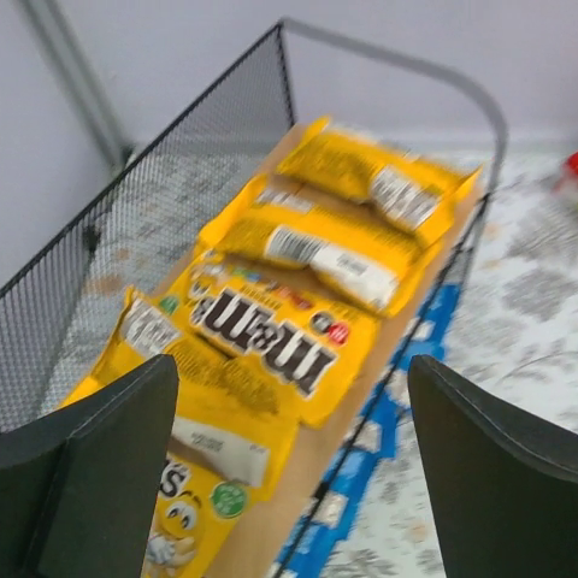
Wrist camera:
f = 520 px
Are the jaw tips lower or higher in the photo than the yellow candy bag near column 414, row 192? lower
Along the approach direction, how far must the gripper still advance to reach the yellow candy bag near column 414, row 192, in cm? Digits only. 16.6
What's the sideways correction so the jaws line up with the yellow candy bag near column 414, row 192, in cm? right: 7.0
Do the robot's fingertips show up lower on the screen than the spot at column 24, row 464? no
